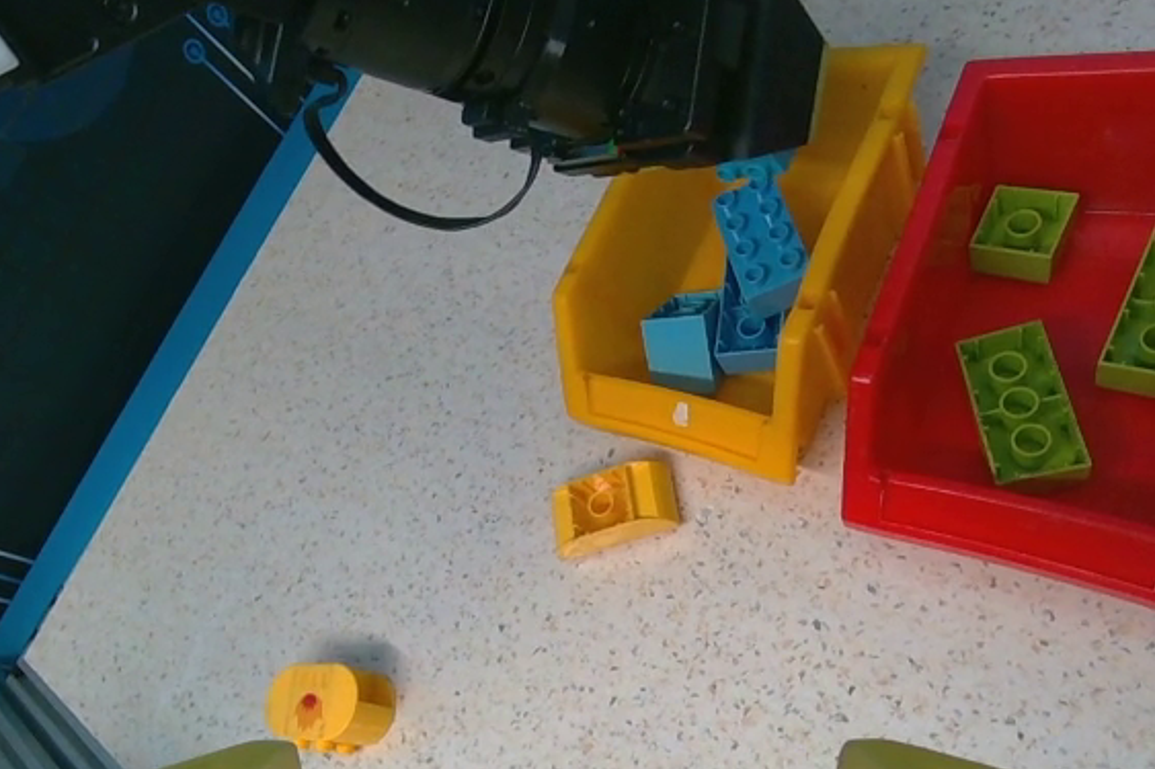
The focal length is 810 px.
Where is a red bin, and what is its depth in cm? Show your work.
Location: (1045, 538)
Edge pixels: (1024, 58), (1024, 567)
Apparent size = 567 - 58 = 509 px
Real size ≈ 18.7 cm
Depth = focal length * real size / apparent size = 810 * 18.7 / 509 = 29.8 cm
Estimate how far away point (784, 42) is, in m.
0.265
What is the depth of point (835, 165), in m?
0.388
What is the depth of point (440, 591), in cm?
43.6
